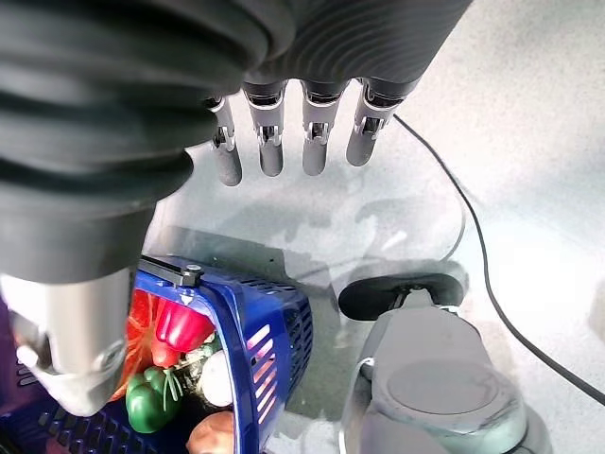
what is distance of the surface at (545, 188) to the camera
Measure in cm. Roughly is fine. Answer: 50
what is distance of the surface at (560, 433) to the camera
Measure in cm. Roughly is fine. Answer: 48
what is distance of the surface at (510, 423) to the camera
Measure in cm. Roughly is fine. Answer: 14
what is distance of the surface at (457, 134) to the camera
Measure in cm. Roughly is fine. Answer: 55
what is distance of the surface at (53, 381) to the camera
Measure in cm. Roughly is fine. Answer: 7
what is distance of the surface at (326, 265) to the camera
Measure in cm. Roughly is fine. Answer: 61
